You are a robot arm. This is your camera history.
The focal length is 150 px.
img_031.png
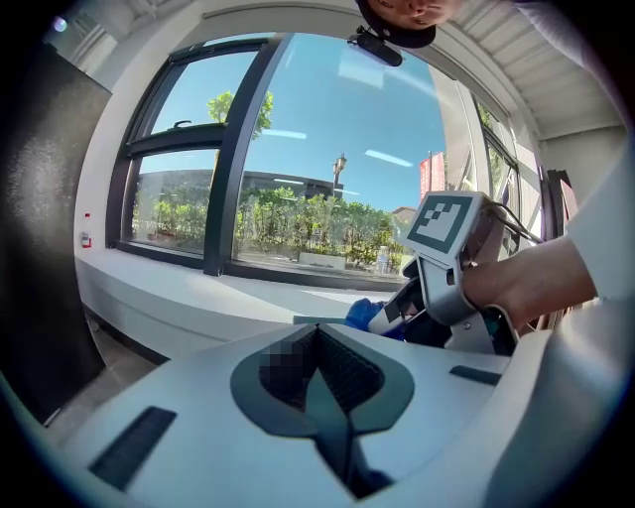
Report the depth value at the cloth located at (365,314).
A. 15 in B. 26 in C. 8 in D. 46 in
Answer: C
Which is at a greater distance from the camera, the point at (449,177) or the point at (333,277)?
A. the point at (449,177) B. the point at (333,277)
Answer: A
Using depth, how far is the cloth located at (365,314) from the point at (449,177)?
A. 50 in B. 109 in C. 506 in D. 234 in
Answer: A
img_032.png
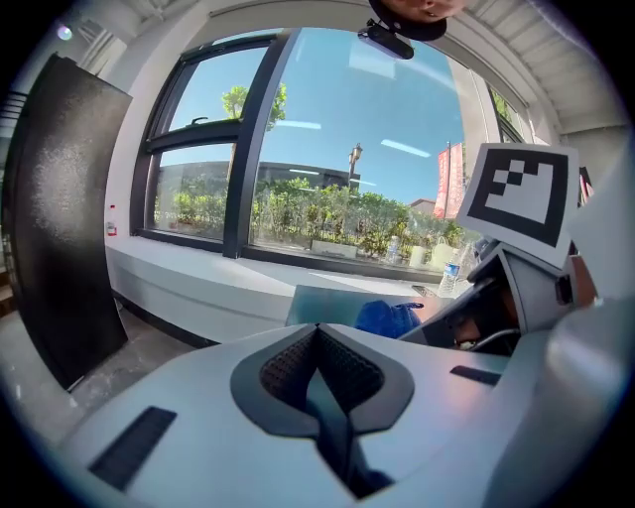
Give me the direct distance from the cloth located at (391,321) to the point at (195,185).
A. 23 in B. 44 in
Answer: B
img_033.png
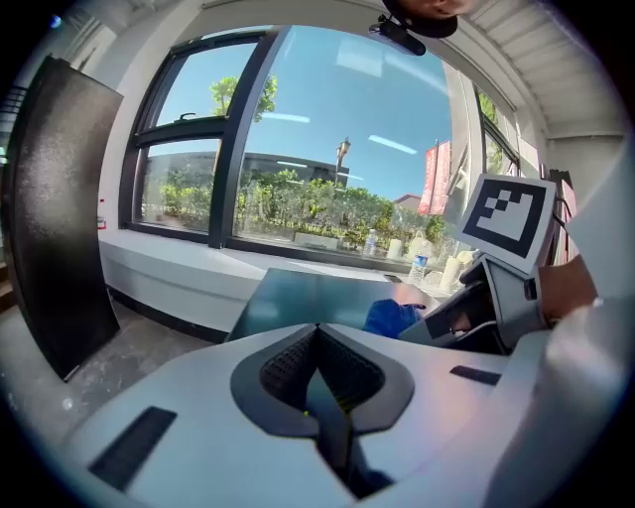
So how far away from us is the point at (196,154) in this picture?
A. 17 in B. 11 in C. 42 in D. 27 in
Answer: D
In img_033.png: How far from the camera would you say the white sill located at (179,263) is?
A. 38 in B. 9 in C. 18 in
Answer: C
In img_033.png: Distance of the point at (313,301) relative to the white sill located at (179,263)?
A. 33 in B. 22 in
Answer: B
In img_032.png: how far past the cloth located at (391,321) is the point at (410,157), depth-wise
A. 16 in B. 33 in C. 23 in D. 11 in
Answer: C
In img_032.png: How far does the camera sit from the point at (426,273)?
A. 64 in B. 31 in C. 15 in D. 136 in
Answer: B
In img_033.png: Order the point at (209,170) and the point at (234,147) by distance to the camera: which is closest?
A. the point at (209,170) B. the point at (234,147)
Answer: B
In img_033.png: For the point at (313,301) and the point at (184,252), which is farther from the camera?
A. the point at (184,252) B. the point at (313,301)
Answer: A
